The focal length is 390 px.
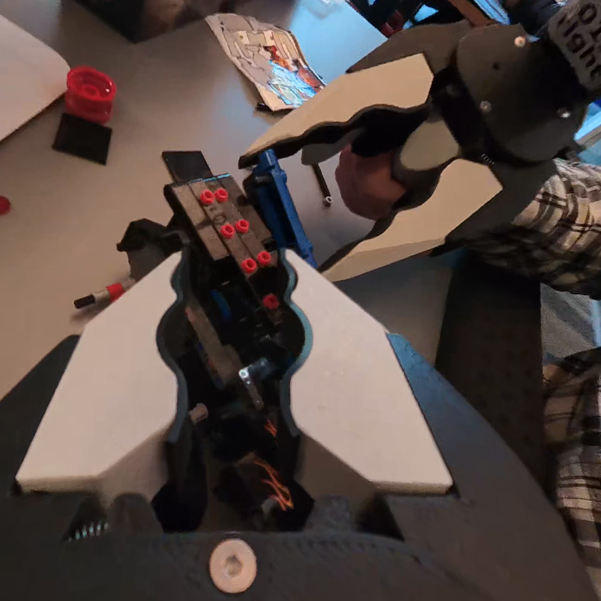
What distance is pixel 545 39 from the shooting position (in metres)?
0.212

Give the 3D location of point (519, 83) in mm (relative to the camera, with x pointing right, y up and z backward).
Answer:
(101, 104, -207)

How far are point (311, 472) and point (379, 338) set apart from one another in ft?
0.121

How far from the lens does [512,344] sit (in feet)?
1.200

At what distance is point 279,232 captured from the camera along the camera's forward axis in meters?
0.170

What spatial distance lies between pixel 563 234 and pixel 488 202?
21.3 cm

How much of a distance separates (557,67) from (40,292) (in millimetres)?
279

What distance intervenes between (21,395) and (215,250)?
0.275ft

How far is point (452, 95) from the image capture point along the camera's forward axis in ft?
0.659

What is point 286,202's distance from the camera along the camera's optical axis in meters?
0.168

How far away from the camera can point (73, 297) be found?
187 mm

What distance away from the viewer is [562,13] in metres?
0.196

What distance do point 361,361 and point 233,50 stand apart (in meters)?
0.399

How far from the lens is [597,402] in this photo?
0.314m

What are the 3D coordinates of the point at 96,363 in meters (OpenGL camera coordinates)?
(-0.045, -0.014, -0.078)

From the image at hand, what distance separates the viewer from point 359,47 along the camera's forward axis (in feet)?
1.824

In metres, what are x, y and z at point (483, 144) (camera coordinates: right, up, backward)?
(0.084, 0.075, -0.204)
